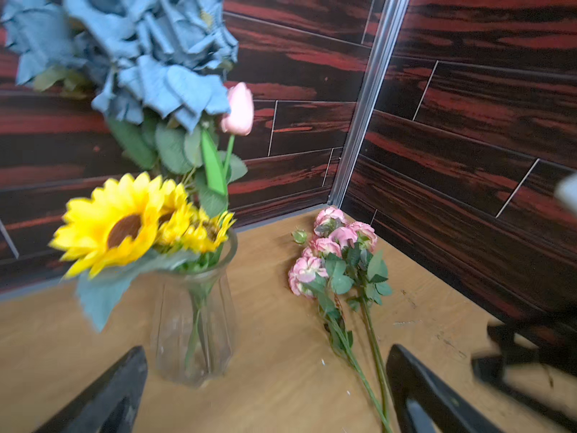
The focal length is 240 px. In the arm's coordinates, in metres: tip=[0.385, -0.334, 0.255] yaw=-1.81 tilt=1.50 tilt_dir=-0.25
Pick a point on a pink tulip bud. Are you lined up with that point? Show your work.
Pink tulip bud: pixel (237, 122)
Where the gripper would land if lowered straight down: below the image
Error right in the image ≈ -0.028 m
Error up in the image ≈ 0.187 m
Image right, in the arm's axes = (cos(yaw), sin(yaw)) = (cos(-1.81), sin(-1.81)) = (-0.237, -0.972)
Image up, in the arm's axes = (-sin(yaw), cos(yaw)) = (0.972, -0.237)
Move = error right * image right + error up * image up = -0.028 * (-0.237, -0.972) + 0.187 * (0.972, -0.237) = (0.188, -0.017) m
Goal = tip + move = (0.385, -0.334) + (0.188, -0.017) = (0.573, -0.351) m
Length of the move = sqrt(0.188^2 + (-0.017)^2) = 0.189 m
Lined up (within 0.02 m)? 0.189 >= 0.02, so no
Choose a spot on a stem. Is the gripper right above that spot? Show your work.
Stem: pixel (362, 300)
Where the gripper would land if lowered straight down: below the image
Error right in the image ≈ 0.215 m
Error up in the image ≈ 0.250 m
Image right, in the arm's axes = (cos(yaw), sin(yaw)) = (cos(-1.81), sin(-1.81)) = (-0.237, -0.972)
Image up, in the arm's axes = (-sin(yaw), cos(yaw)) = (0.972, -0.237)
Move = error right * image right + error up * image up = 0.215 * (-0.237, -0.972) + 0.250 * (0.972, -0.237) = (0.192, -0.268) m
Goal = tip + move = (0.385, -0.334) + (0.192, -0.268) = (0.577, -0.602) m
Length of the move = sqrt(0.192^2 + (-0.268)^2) = 0.330 m
Lined up (within 0.02 m)? 0.330 >= 0.02, so no
